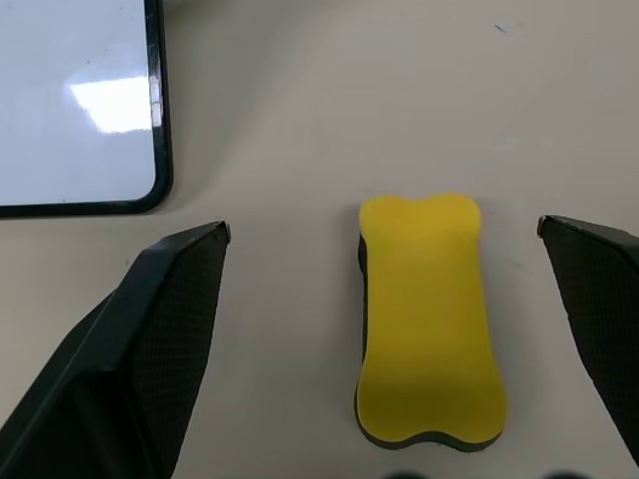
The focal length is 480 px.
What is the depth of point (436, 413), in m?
0.114
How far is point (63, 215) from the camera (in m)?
0.179
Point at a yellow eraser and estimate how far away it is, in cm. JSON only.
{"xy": [425, 317], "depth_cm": 12.7}
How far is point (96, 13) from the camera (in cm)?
16.9
